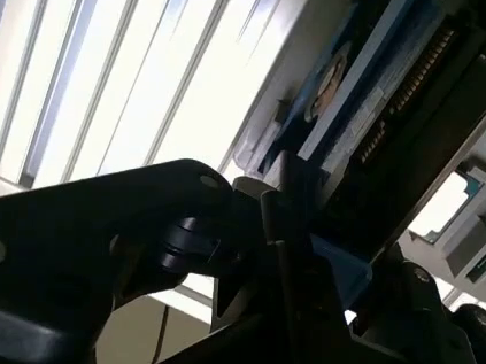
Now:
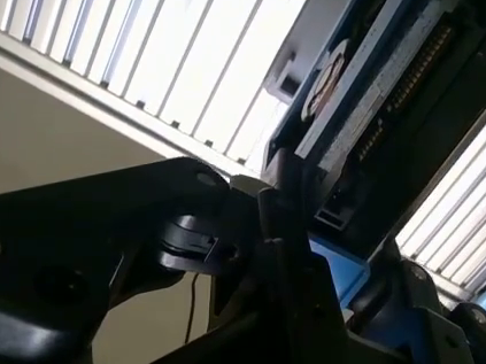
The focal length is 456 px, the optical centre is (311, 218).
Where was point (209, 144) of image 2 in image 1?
hidden
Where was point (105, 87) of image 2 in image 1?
out of view
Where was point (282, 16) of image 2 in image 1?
[262, 36]
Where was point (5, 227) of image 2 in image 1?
on the gripper
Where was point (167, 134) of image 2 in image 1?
hidden
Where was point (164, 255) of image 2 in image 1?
on the gripper
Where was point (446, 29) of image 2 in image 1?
moved
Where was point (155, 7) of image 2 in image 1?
[31, 20]
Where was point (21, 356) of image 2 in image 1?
on the gripper
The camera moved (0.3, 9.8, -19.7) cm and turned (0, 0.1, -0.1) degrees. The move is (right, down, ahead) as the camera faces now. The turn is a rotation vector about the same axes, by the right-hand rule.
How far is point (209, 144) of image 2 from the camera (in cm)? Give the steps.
Match in image 1: hidden, so can't triangulate
Estimated depth ~ 49.6 cm
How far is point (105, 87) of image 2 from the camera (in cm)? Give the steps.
Match in image 1: out of view, so can't triangulate
Estimated depth ~ 47.0 cm
